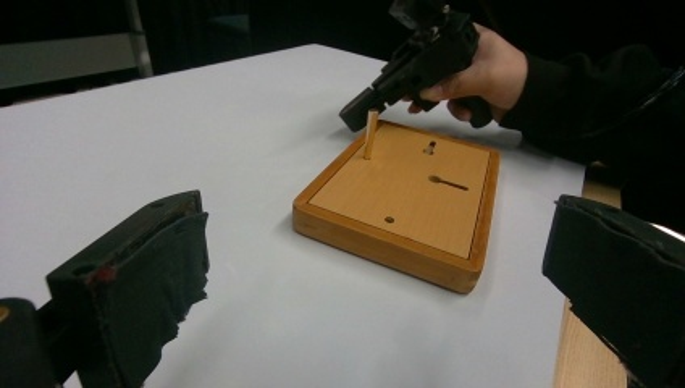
the spot at (x=79, y=83) vs the spot at (x=598, y=83) farther - The spot at (x=79, y=83)
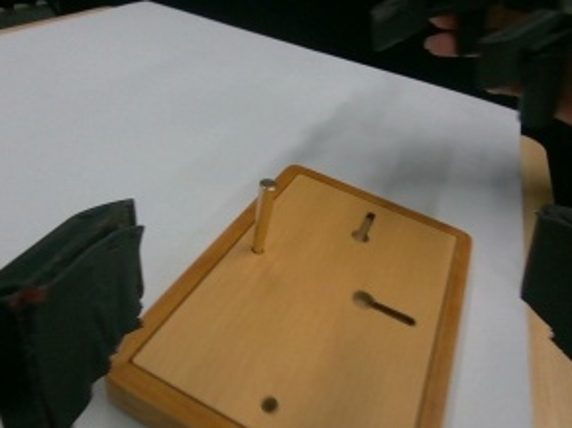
the spot at (x=384, y=266) vs the spot at (x=486, y=185) farther - The spot at (x=486, y=185)
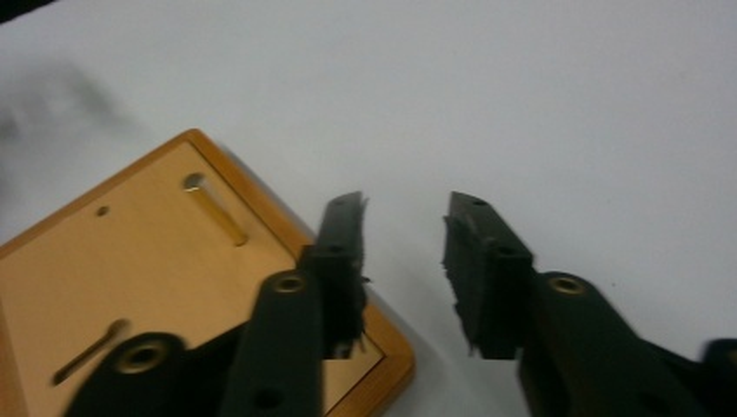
the spot at (x=388, y=344) vs the spot at (x=659, y=39) farther - The spot at (x=659, y=39)
